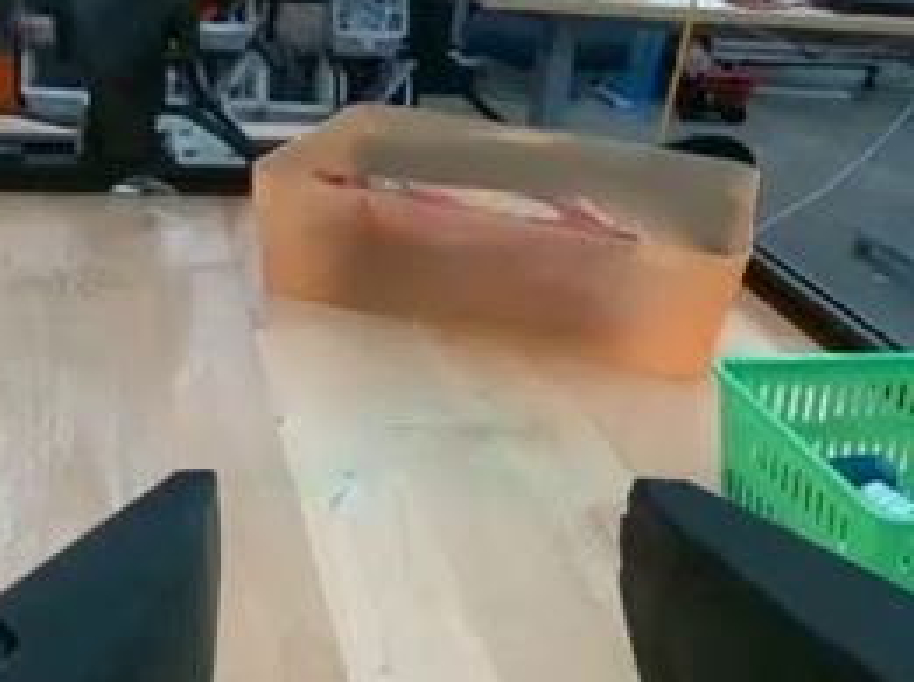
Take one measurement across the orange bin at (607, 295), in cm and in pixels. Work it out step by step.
True size ≈ 24.7 cm
Edge pixels: (257, 181), (742, 277)
Apparent size = √((742 − 257)² + (277 − 181)²) = 494 px
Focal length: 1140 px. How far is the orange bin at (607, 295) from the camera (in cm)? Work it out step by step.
Depth = focal length × true size ÷ apparent size = 1140 × 24.7 ÷ 494 = 57.0 cm
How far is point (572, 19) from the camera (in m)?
2.583
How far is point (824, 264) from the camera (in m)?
3.032
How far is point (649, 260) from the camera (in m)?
0.541
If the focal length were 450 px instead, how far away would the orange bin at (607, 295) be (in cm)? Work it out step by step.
Depth = focal length × true size ÷ apparent size = 450 × 24.7 ÷ 494 = 22.5 cm
